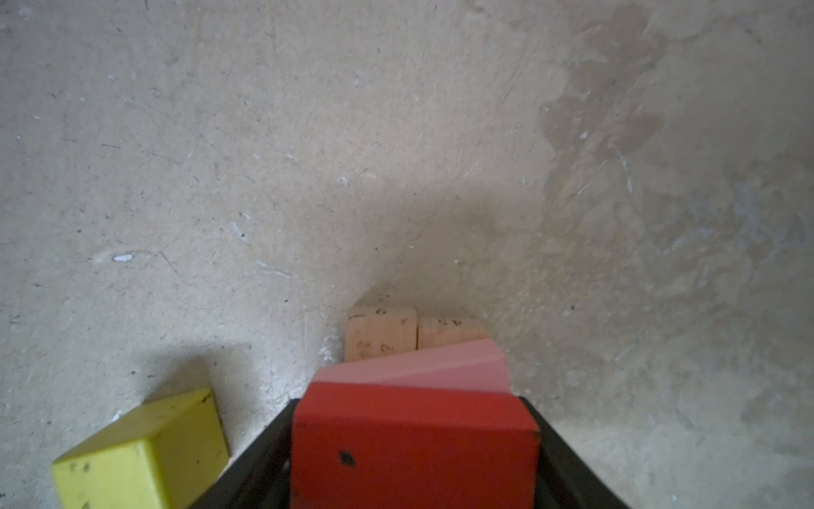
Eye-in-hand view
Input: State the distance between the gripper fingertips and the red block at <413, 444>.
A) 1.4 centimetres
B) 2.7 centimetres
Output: B
